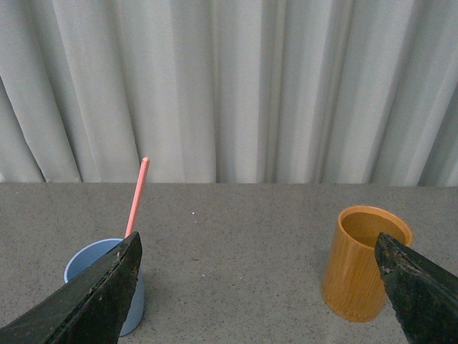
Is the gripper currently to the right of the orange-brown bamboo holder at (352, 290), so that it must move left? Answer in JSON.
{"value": false}
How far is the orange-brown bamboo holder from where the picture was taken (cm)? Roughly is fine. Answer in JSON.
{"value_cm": 35}
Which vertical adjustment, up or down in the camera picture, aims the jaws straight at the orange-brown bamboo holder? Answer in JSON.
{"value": "down"}
